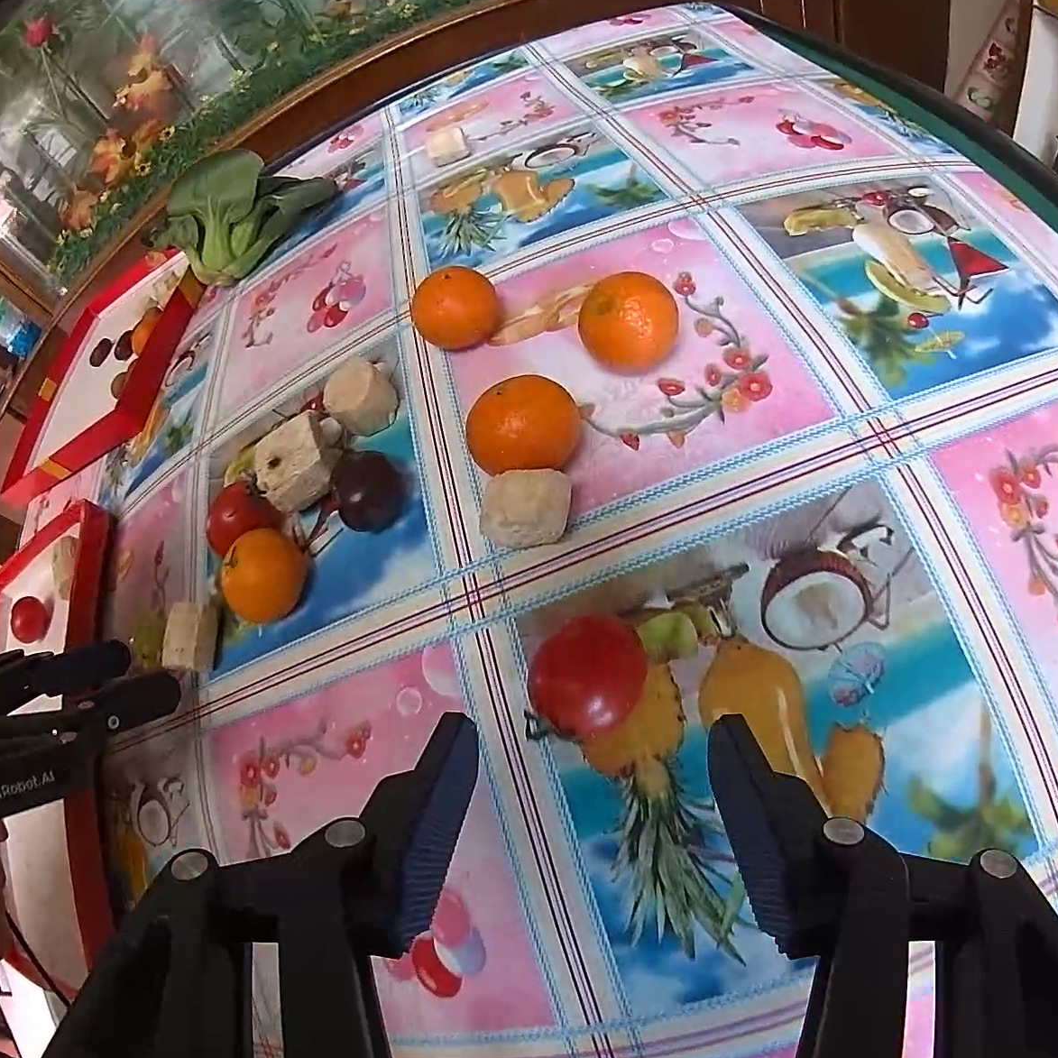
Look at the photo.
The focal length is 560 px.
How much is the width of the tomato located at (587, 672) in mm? 32 mm
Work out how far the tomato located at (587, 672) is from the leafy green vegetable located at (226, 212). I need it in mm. 404 mm
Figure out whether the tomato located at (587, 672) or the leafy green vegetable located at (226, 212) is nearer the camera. the tomato
